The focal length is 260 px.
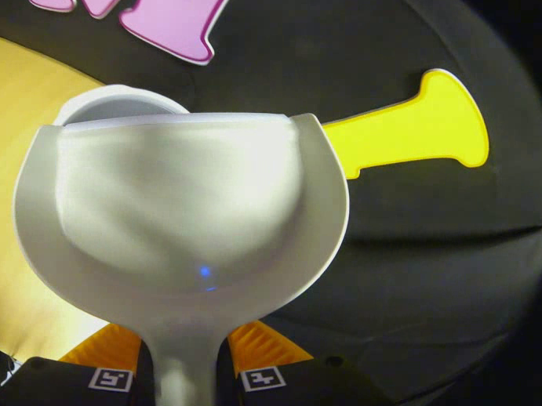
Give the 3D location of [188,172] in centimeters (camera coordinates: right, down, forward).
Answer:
(-5.3, -2.3, 15.6)

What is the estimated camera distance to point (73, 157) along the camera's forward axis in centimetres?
12.6

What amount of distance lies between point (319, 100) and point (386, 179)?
0.191 metres

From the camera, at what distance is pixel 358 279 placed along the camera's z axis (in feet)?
1.960

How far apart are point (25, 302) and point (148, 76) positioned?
0.573 metres

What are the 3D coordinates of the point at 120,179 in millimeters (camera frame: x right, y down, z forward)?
(-96, -17, 139)

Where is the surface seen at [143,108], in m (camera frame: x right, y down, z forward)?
(-0.182, -0.165, 0.317)

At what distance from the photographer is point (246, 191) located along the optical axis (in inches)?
6.69

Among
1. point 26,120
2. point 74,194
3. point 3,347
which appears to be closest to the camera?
point 74,194

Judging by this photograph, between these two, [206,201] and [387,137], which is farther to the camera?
[387,137]

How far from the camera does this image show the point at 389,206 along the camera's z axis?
1.514ft

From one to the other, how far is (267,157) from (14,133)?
22.99 inches

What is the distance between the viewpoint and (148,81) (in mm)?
386

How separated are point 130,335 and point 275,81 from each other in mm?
340

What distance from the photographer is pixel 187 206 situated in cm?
15.5

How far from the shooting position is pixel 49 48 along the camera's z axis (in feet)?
1.054

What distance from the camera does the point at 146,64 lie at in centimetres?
33.6

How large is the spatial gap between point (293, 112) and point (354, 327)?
1.944 ft

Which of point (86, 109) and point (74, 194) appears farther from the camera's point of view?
point (86, 109)

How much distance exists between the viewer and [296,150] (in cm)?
18.4

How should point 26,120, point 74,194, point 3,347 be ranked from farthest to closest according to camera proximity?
1. point 26,120
2. point 3,347
3. point 74,194

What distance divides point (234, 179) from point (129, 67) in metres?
0.404
